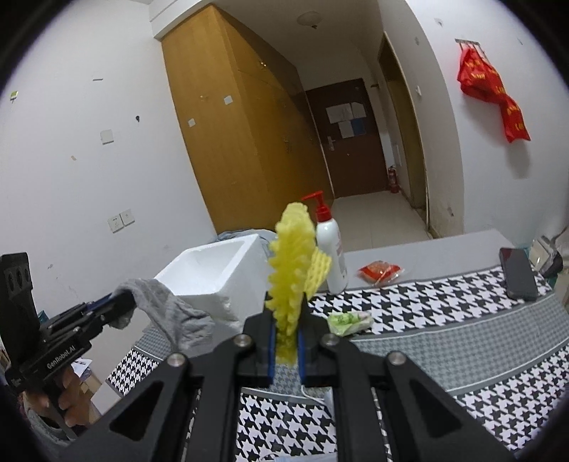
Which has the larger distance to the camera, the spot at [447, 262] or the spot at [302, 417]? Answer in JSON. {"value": "spot at [447, 262]"}
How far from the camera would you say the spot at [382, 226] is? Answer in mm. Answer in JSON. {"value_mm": 2322}
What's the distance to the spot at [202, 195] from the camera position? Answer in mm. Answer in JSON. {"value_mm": 1654}
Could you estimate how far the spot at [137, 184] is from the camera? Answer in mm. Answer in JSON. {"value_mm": 1091}
